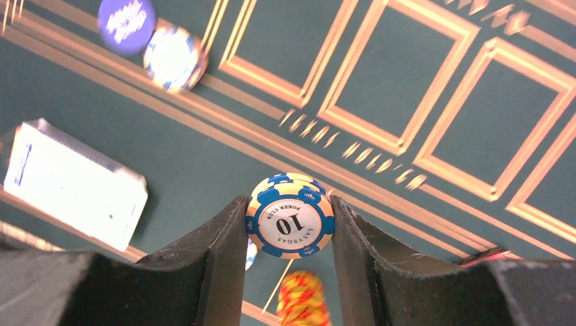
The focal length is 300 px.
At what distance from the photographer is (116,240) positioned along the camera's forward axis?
10.87 inches

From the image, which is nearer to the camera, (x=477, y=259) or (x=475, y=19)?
(x=475, y=19)

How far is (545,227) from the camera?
254mm

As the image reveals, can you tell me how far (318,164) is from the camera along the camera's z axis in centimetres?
25.8

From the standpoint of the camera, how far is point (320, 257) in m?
0.077

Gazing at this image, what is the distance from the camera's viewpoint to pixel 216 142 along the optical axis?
0.261 meters

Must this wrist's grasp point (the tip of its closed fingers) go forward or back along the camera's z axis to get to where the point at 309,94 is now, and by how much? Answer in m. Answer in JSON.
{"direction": "forward", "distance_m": 0.095}

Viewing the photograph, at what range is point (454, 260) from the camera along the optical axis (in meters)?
0.269

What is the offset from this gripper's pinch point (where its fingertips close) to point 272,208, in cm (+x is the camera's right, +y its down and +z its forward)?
(-0.7, -0.9, -2.4)

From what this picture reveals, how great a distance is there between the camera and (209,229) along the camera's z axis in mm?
98

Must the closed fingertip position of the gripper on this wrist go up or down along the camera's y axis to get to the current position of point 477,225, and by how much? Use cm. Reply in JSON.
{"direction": "down", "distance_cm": 2.6}

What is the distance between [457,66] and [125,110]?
28.2 centimetres

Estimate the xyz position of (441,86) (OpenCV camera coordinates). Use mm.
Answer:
(117, -64, 233)

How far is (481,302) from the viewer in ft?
0.104

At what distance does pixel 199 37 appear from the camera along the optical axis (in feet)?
0.787

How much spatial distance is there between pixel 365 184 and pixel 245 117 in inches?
4.70

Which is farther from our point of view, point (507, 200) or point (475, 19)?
point (507, 200)

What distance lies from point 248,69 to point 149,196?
0.153m

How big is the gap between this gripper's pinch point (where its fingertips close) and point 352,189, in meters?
0.125

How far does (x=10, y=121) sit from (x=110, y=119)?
3.96 inches

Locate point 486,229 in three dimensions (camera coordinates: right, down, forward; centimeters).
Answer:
(17.1, 5.6, 25.9)

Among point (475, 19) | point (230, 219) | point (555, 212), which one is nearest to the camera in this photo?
point (230, 219)

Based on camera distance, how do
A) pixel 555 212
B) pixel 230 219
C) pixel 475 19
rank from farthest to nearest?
pixel 555 212, pixel 475 19, pixel 230 219

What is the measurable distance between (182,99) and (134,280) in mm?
246

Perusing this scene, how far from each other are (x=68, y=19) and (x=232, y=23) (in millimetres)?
141

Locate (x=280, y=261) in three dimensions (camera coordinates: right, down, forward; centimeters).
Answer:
(-0.3, 2.3, 7.3)
